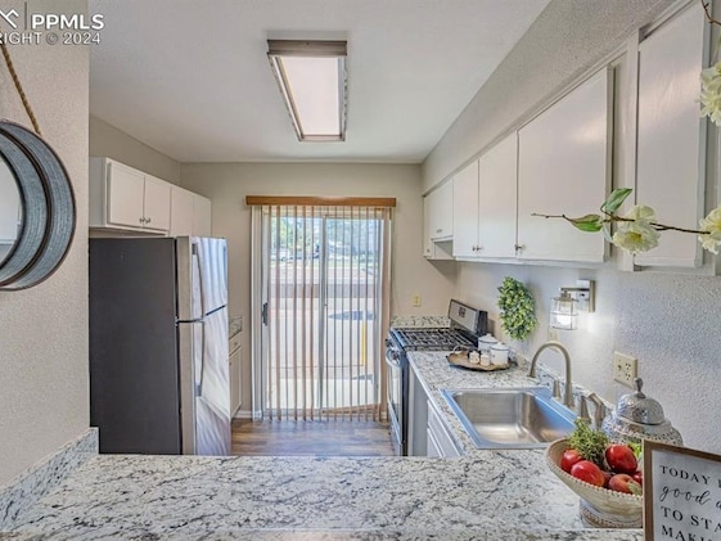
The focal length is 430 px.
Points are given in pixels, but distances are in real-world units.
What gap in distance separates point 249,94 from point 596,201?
6.14 feet

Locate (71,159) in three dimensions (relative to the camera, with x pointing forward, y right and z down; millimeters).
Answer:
(1080, -738, -282)

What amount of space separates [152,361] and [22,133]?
171 centimetres

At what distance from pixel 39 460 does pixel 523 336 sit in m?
2.16

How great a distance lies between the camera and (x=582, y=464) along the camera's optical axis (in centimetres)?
101

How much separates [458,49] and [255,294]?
2.84 m

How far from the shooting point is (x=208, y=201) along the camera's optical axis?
12.9ft

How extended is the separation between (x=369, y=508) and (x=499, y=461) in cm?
55

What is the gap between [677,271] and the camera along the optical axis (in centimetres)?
92

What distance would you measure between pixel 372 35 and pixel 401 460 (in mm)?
1582

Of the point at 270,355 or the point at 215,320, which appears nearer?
the point at 215,320

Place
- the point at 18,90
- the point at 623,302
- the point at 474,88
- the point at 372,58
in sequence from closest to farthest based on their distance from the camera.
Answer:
the point at 18,90
the point at 623,302
the point at 372,58
the point at 474,88

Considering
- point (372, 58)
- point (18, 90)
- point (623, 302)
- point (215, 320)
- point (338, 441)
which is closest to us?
point (18, 90)

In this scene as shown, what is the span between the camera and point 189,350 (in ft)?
7.67

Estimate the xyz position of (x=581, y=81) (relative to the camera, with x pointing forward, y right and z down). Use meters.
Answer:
(1.33, 0.68, -0.58)

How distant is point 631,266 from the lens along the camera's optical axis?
3.55ft

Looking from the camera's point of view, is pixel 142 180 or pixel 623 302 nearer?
pixel 623 302

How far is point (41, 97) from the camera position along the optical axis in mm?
977

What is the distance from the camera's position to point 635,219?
2.51ft

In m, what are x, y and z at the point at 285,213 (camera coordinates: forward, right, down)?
(3.99, -0.70, -0.53)

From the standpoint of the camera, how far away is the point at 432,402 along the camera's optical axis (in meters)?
2.03

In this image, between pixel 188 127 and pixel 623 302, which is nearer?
pixel 623 302

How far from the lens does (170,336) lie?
2312 mm
